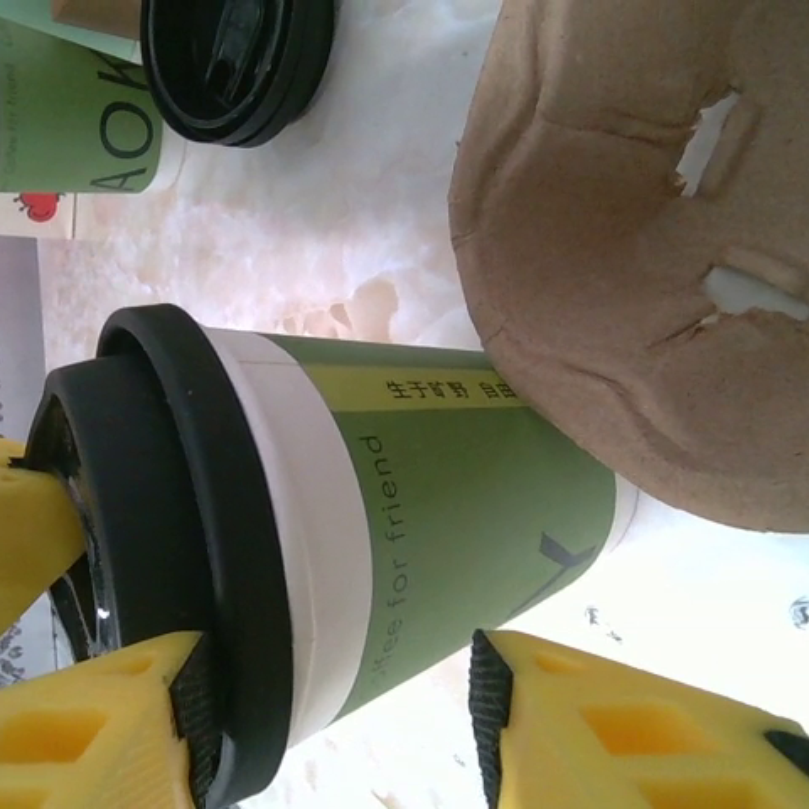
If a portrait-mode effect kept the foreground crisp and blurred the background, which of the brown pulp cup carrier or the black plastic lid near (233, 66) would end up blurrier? The black plastic lid
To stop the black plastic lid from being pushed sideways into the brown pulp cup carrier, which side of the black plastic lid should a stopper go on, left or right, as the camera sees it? Right
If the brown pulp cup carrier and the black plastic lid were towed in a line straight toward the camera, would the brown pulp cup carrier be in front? Yes
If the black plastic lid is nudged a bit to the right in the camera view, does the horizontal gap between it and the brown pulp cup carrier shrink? Yes
